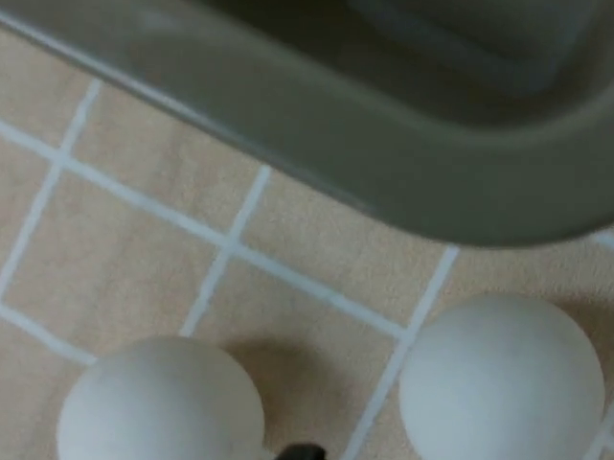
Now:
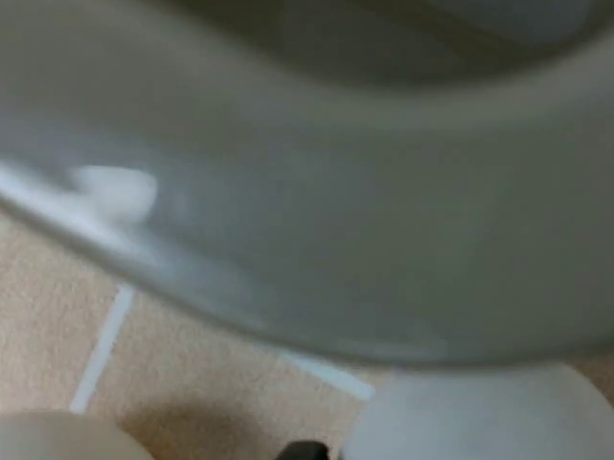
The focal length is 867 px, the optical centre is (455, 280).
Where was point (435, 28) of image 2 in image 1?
[450, 76]
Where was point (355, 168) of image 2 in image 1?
[461, 157]
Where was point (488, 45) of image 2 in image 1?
[487, 89]
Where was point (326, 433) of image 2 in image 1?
[366, 360]
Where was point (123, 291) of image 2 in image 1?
[219, 258]
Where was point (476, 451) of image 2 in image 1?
[485, 347]
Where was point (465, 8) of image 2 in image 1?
[471, 63]
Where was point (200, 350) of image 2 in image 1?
[275, 301]
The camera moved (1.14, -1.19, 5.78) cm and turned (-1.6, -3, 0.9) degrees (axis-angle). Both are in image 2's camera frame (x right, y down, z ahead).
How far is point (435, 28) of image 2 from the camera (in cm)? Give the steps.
Same point in image 1: (450, 76)
Lens distortion: small
Without the rotation = (450, 76) rotated by (1.6, 3, -0.9) degrees = (492, 50)
Disparity in x = 492 − 435 = 57 px
Pixels from centre = 492 − 455 = 37 px
Depth = (focal length × move right − pixels from centre × move ahead) ÷ disparity = (867 × 1.14 − 37 × 5.78) ÷ 57 = (988.38 − 213.86) ÷ 57 = 774.52 ÷ 57 = 13.6 cm
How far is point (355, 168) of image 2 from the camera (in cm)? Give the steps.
Same point in image 1: (461, 157)
Lens distortion: small
Without the rotation = (461, 157) rotated by (1.6, 3, -0.9) degrees = (504, 132)
Disparity in x = 504 − 355 = 149 px
Pixels from centre = 504 − 455 = 49 px
Depth = (focal length × move right − pixels from centre × move ahead) ÷ disparity = (867 × 1.14 − 49 × 5.78) ÷ 149 = (988.38 − 283.22) ÷ 149 = 705.16 ÷ 149 = 4.7 cm
